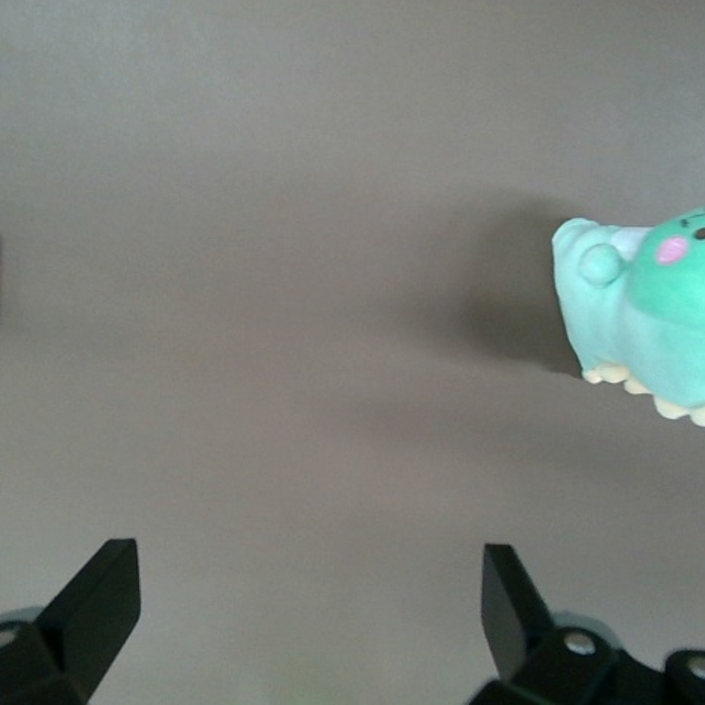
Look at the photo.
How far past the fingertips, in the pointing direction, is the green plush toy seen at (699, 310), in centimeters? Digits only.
15.5
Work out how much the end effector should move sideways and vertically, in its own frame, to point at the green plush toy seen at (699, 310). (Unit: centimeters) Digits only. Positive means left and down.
[-19.8, -6.0]
